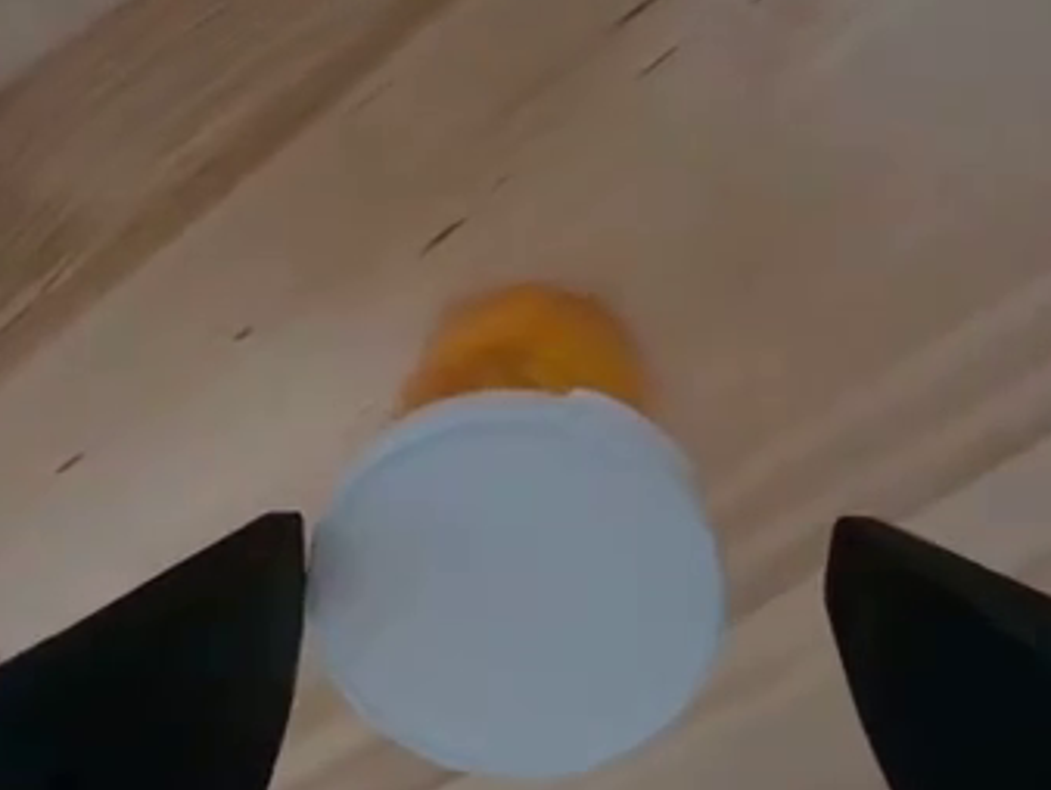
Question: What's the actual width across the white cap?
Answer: ~4.1cm

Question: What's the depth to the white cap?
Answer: ~10.1cm

